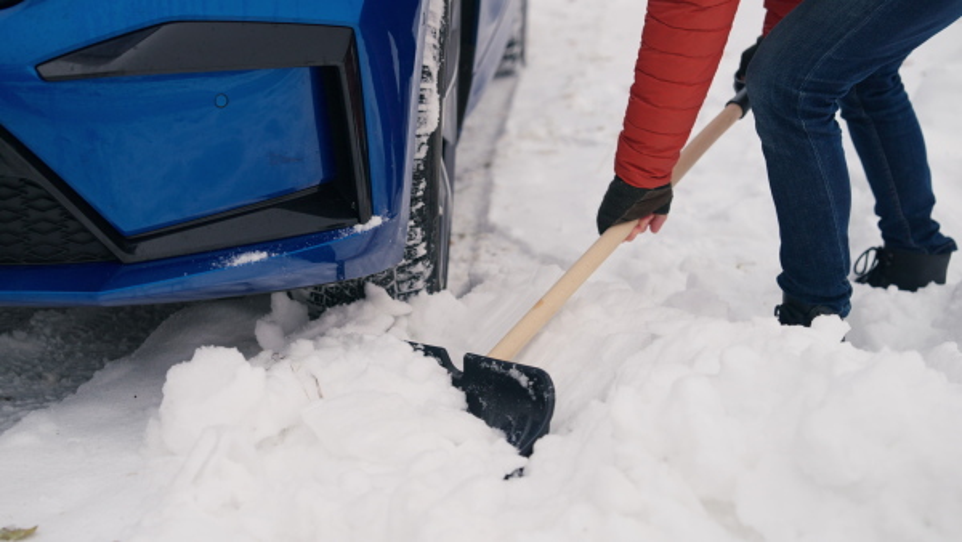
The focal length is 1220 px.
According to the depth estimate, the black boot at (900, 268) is 3.4 meters from the camera.
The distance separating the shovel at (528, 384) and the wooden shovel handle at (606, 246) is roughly 0.5 meters.
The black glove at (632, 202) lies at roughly 3.0 meters from the camera.
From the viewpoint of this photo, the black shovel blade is 2.7 meters away.
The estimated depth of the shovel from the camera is 2.7 meters.
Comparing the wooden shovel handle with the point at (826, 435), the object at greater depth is the wooden shovel handle.
